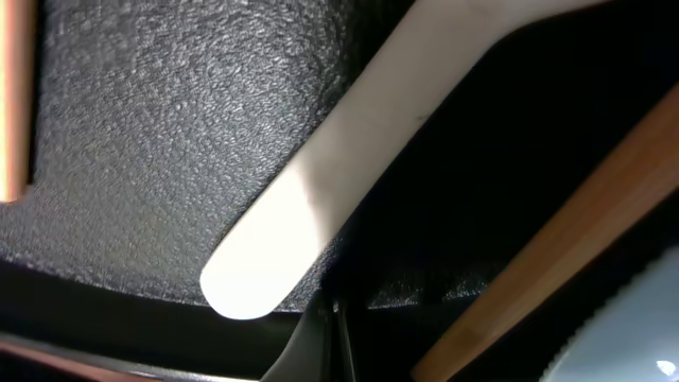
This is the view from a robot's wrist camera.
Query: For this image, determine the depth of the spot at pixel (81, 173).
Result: 9.4 cm
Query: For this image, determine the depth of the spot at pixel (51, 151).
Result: 9.2 cm
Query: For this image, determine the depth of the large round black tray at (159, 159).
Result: 9.1 cm
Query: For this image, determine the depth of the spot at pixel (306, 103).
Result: 8.3 cm
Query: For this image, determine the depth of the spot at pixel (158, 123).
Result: 8.7 cm
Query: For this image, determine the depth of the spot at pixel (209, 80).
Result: 8.3 cm
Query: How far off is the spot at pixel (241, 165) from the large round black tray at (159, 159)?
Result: 2.2 cm
